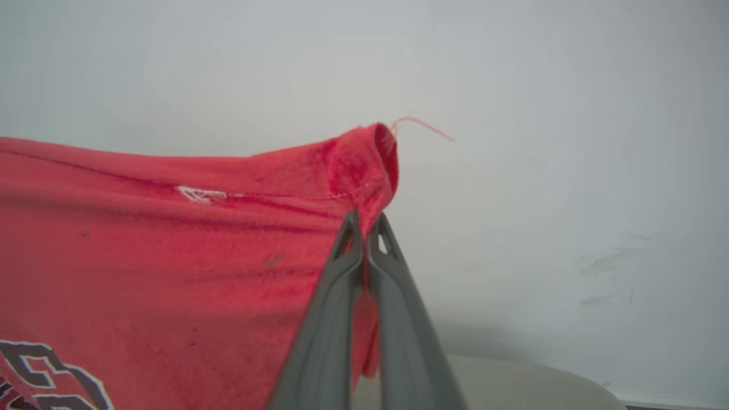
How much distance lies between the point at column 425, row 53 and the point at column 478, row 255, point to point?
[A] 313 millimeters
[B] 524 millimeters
[A] 313 millimeters
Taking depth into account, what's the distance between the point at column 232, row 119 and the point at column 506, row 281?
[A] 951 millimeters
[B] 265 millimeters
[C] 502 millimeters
[C] 502 millimeters
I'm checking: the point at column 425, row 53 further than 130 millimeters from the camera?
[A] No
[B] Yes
[B] Yes
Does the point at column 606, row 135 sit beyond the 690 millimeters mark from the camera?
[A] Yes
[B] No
[B] No
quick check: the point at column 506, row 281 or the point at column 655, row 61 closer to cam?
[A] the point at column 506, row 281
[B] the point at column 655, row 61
[B] the point at column 655, row 61
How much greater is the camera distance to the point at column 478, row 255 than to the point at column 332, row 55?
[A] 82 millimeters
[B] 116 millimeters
[B] 116 millimeters
